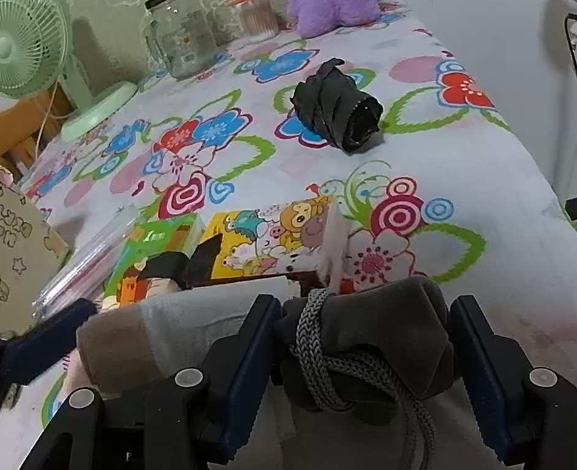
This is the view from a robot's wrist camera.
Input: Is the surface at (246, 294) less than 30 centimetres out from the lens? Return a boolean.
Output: true
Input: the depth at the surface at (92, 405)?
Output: 7.2 centimetres
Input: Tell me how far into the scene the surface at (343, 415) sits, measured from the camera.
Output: 13.2 centimetres
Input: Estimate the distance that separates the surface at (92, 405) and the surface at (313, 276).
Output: 10.2 centimetres
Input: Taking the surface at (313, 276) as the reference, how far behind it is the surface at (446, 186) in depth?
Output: 3.9 centimetres
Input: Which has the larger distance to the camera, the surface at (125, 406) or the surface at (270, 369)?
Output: the surface at (270, 369)
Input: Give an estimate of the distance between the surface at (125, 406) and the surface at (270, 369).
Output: 4.4 centimetres
